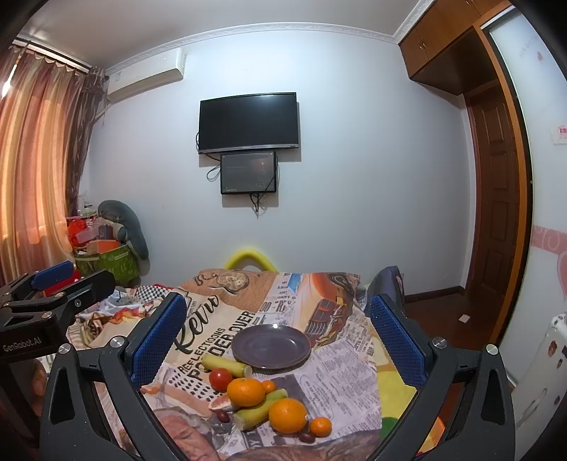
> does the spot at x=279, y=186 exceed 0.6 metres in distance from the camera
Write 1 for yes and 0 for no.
1
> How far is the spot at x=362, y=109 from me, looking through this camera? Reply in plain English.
In this image, the depth of the spot at x=362, y=109 is roughly 1.42 metres.
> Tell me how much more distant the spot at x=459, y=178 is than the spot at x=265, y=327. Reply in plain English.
The spot at x=459, y=178 is more remote from the camera than the spot at x=265, y=327 by 0.89 metres.
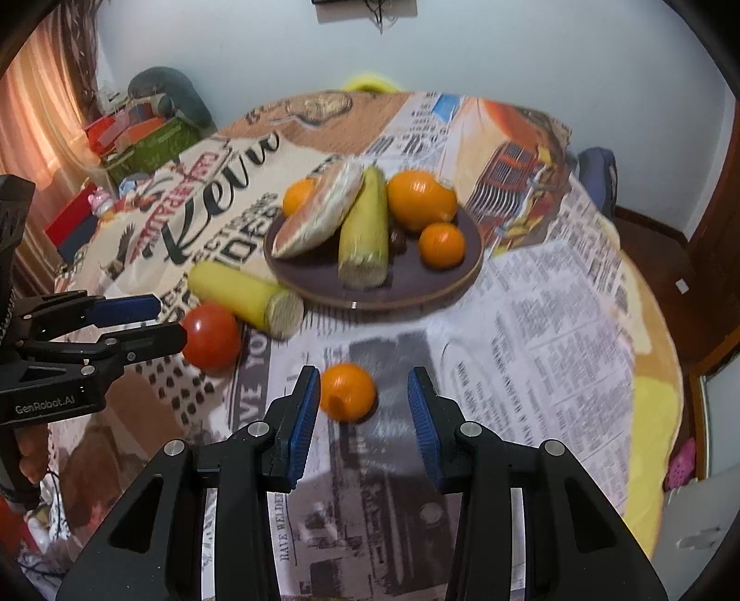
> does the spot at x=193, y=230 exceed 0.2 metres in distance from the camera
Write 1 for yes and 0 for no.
1
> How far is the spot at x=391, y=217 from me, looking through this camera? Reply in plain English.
In this image, the depth of the spot at x=391, y=217 is roughly 0.25 metres.
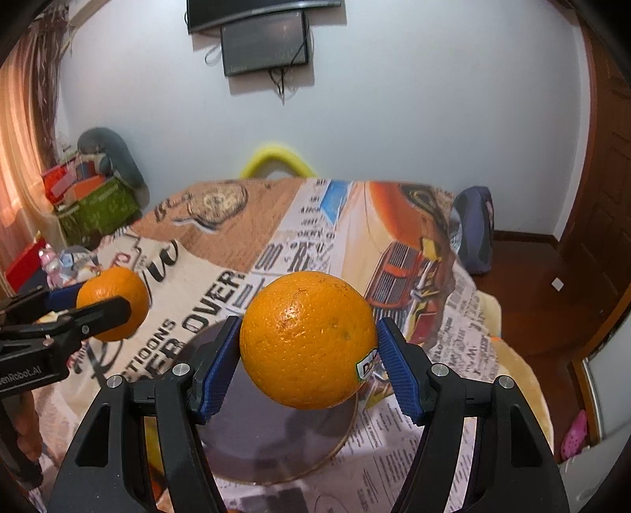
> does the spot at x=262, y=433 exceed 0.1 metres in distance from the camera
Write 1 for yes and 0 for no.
1
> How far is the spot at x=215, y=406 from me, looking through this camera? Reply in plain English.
In this image, the depth of the spot at x=215, y=406 is roughly 0.07 metres.
